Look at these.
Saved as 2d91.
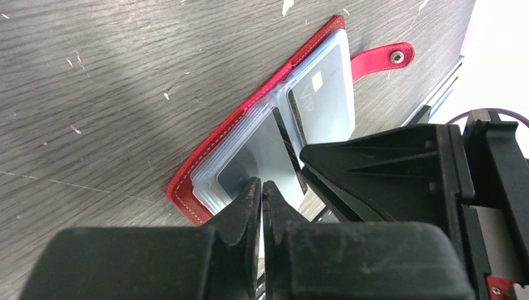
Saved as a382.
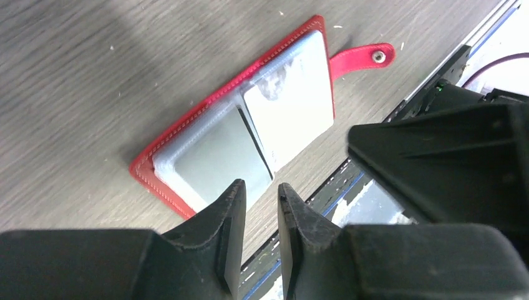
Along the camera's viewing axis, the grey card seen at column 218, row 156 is 165 mm out.
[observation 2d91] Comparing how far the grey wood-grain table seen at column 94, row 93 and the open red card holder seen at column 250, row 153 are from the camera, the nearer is the grey wood-grain table.
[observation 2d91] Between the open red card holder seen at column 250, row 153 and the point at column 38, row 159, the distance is 86 mm.
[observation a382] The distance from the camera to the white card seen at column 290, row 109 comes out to 202 mm.
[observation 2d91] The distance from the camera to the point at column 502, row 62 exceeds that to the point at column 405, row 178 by 385 mm.
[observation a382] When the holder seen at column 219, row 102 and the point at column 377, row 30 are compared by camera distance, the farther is the point at column 377, row 30.
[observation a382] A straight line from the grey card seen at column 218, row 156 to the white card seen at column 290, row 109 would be 69 mm long.
